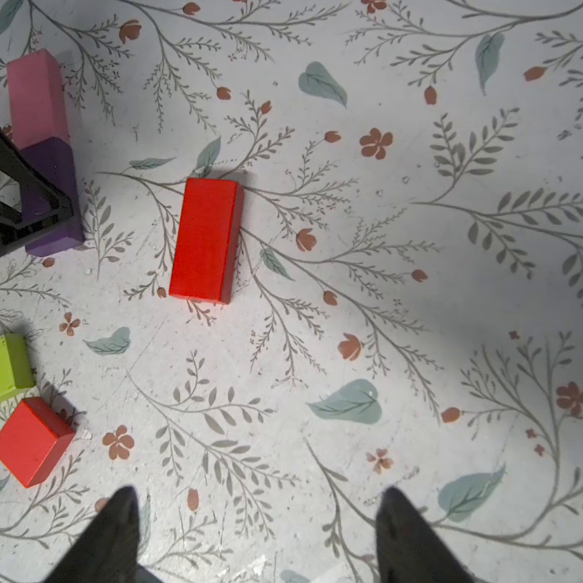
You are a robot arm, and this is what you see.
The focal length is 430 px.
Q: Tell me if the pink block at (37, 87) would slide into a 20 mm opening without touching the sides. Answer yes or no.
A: no
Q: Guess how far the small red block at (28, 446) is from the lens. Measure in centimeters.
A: 21.9 cm from the camera.
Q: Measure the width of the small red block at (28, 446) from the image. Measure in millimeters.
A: Roughly 33 mm.
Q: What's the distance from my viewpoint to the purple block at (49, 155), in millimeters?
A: Around 250 mm.
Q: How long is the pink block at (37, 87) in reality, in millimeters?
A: Best guess, 56 mm.
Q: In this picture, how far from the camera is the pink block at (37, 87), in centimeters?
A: Maybe 26.2 cm.
